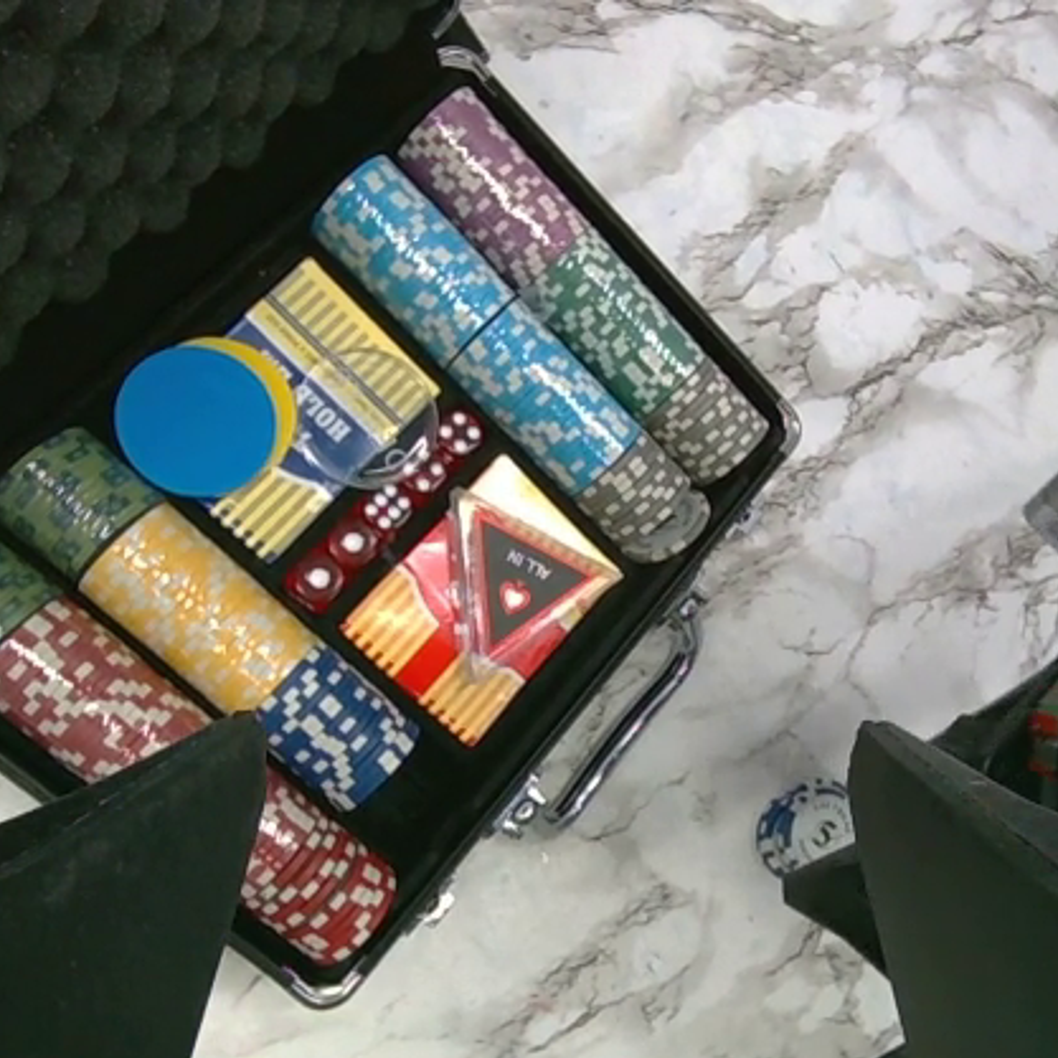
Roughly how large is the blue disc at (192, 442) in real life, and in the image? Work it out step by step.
Physical span ~ 5.0 cm
Edges: (185, 496), (206, 348)
Span in the image = sqrt((206 - 185)**2 + (496 - 348)**2) = 149 px
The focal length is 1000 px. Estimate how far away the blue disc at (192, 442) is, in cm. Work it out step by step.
Depth = focal length * physical span / span in the image = 1000 * 5.0 / 149 = 33.6 cm
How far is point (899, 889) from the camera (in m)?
0.127
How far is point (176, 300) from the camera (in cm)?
32.5
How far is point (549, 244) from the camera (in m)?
0.371
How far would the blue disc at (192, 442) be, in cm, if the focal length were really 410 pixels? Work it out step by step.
Depth = focal length * physical span / span in the image = 410 * 5.0 / 149 = 13.8 cm
